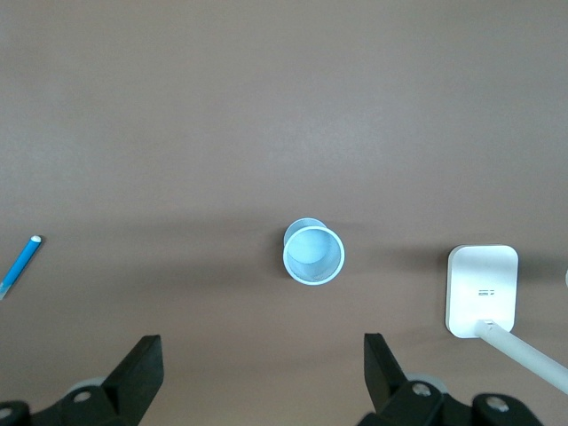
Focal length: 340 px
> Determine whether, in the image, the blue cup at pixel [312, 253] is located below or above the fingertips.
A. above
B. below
A. above
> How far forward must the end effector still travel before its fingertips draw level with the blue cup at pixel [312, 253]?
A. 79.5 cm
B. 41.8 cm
B. 41.8 cm
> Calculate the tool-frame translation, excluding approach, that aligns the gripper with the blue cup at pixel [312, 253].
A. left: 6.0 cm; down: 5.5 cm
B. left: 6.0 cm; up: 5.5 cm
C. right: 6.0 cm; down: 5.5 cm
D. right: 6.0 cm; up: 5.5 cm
C. right: 6.0 cm; down: 5.5 cm
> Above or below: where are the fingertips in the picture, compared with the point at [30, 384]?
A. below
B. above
B. above
